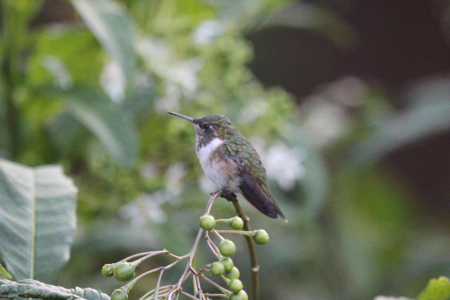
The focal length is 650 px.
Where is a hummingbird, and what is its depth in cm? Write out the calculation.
Position in the image: (232, 162)
Edges: (171, 111), (285, 221)
Size in pixels = sqrt((285 - 171)^2 + (221 - 111)^2) = 158 px
True size: about 7.6 cm
Distance = focal length * true size / size in pixels = 650 * 7.6 / 158 = 31.3 cm
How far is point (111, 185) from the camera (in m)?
0.41
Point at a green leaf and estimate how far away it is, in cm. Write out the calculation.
Position in the image: (104, 122)
Edges: (73, 89), (136, 159)
Size in pixels = sqrt((136 - 73)^2 + (159 - 89)^2) = 94 px
True size: about 5.7 cm
Distance = focal length * true size / size in pixels = 650 * 5.7 / 94 = 39.4 cm
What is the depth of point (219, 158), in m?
0.31
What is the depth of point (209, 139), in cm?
32.1
